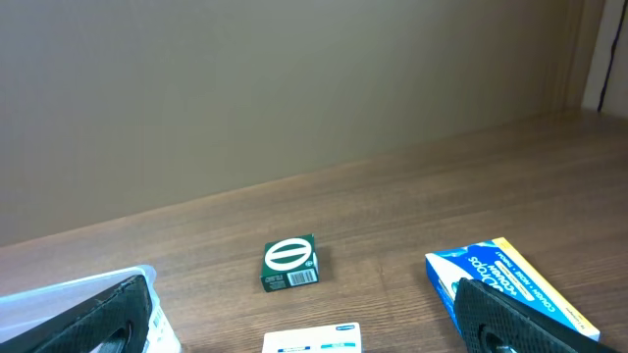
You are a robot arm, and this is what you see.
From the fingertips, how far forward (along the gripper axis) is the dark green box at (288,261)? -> 22.6 cm ahead.
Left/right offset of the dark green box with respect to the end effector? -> Just about 2.8 cm left.
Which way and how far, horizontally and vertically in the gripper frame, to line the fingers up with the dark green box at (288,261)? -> Move 2.8 cm left and 17.6 cm down.
